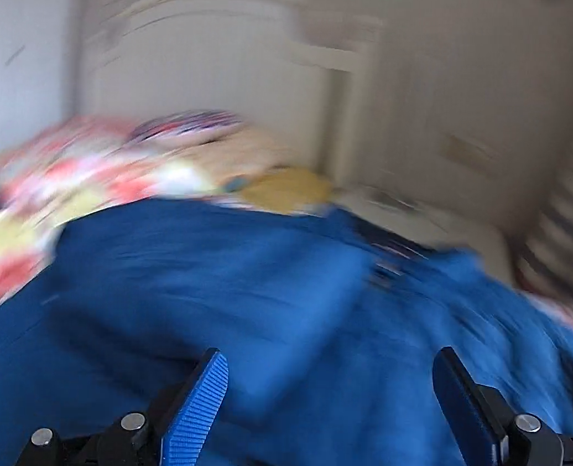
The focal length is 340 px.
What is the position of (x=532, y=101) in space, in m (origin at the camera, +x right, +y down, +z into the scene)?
(0.692, -0.411, 0.749)

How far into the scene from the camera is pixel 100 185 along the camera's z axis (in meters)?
0.429

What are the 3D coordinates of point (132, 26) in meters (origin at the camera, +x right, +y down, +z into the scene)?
(-0.758, -0.989, 1.291)

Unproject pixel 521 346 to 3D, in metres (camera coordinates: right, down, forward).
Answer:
(0.182, 0.085, 0.208)

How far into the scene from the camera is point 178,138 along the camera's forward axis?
91.3cm

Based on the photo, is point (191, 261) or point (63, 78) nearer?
point (191, 261)

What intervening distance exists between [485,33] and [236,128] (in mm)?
836

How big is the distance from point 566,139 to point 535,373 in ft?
3.016

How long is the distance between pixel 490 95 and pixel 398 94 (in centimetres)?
28.2

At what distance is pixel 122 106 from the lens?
147.6cm

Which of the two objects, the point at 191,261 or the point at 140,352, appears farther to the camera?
the point at 191,261

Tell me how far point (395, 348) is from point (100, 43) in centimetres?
196.6

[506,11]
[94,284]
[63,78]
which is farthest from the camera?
[63,78]

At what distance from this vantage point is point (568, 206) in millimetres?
584

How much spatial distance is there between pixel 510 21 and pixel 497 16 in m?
0.041

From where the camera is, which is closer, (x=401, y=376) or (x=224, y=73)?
(x=401, y=376)

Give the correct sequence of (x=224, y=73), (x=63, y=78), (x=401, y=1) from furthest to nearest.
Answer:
(x=63, y=78)
(x=224, y=73)
(x=401, y=1)

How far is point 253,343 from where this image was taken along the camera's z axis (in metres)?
0.184

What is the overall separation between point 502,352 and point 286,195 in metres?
0.777

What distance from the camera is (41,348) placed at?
193mm

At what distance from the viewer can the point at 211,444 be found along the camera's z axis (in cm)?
15.7

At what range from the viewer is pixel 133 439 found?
0.205 feet

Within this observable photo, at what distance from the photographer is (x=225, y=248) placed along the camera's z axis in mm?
267
